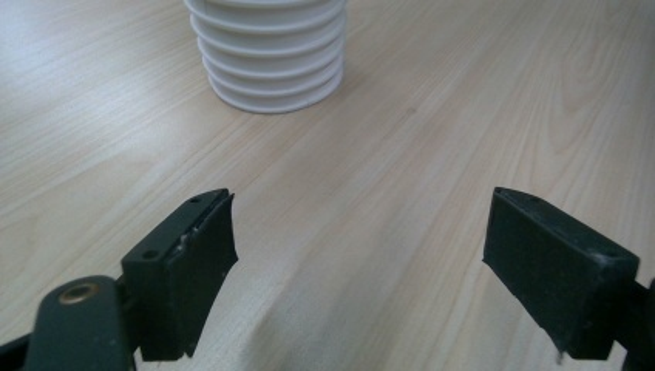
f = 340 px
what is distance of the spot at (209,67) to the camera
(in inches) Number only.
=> 7.5
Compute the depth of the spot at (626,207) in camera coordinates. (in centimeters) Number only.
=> 16.4
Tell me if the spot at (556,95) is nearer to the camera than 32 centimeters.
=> yes
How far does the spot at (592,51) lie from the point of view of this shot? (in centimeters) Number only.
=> 25.4
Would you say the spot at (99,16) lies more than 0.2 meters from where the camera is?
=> yes
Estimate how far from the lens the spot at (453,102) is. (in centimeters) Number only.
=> 20.9
